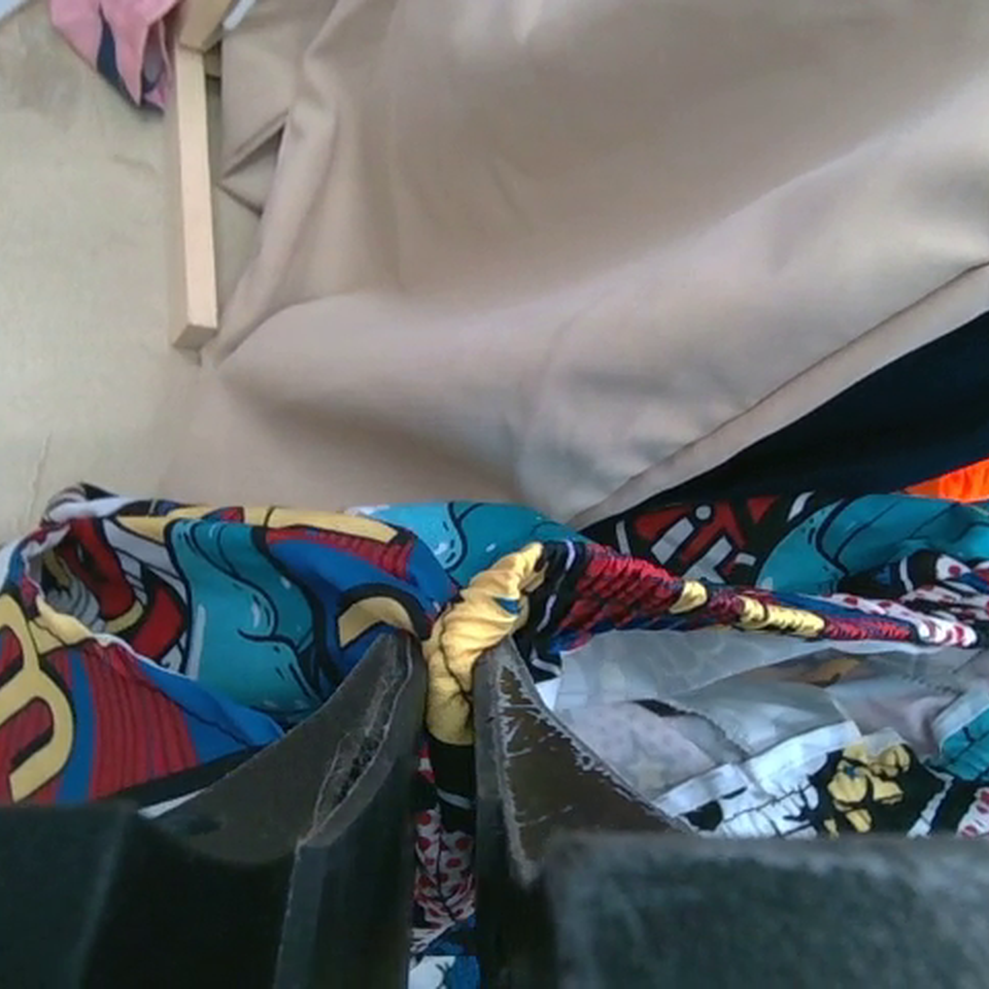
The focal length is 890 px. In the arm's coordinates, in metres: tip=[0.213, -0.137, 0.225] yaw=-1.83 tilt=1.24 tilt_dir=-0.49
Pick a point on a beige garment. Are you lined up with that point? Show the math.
Beige garment: at (639, 211)
Where the gripper would land if it went straight down: (450, 652)
Error right in the picture ~ 0.056 m
Error up in the picture ~ 0.117 m
Picture right, in the arm's axes = (cos(yaw), sin(yaw)) = (cos(-1.83), sin(-1.83)) = (-0.256, -0.967)
Picture up, in the arm's axes = (-sin(yaw), cos(yaw)) = (0.967, -0.256)
Move = error right * picture right + error up * picture up = 0.056 * (-0.256, -0.967) + 0.117 * (0.967, -0.256) = (0.099, -0.084) m
Goal = tip + move = (0.213, -0.137) + (0.099, -0.084) = (0.312, -0.221) m
Distance to move = sqrt(0.099**2 + (-0.084)**2) = 0.130 m
Lined up (within 0.02 m)? 0.130 >= 0.02, so no
